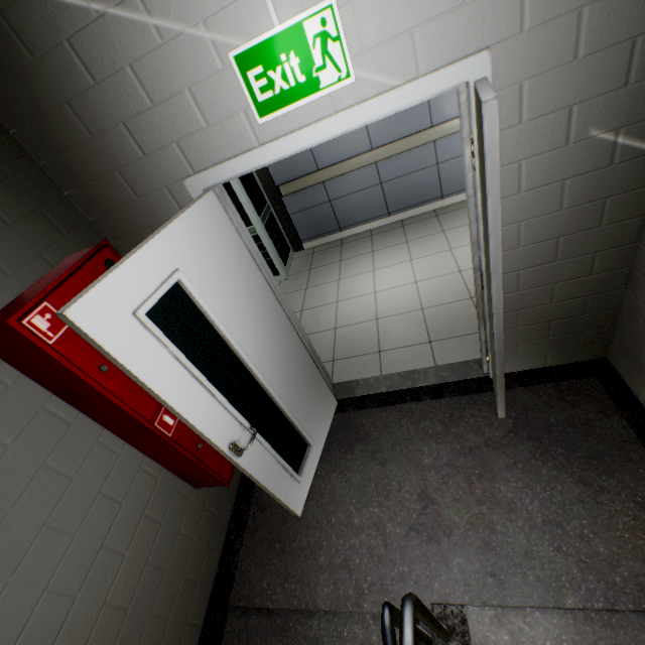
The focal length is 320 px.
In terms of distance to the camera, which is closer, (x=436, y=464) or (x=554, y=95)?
(x=554, y=95)

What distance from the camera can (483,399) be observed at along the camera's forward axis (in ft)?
8.31

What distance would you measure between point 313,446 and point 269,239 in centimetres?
321

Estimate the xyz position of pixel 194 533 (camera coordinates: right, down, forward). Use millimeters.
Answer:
(-882, 1450, 2215)

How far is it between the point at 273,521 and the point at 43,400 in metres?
1.74

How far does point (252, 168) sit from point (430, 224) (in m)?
3.67

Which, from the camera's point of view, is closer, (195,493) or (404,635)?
(404,635)

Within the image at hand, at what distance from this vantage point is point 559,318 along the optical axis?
7.27 ft

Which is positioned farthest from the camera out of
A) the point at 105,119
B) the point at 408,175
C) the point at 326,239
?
the point at 326,239

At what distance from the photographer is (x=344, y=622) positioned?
1876 mm

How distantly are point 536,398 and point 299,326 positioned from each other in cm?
188

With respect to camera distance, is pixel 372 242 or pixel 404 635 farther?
pixel 372 242

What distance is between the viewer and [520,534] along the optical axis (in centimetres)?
187

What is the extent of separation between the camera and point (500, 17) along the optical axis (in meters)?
1.25

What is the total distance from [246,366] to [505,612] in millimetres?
1798

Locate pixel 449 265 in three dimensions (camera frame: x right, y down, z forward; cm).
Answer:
(153, -68, 388)

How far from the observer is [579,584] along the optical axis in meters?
1.65

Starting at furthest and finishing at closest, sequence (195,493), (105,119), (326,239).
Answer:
1. (326,239)
2. (195,493)
3. (105,119)

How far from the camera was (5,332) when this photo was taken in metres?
1.31

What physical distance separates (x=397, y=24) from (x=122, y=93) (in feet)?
4.16

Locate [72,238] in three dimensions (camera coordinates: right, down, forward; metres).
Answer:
(-1.45, -0.49, 1.86)

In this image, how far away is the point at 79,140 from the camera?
1.67 m

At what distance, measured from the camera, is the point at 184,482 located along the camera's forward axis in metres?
2.24
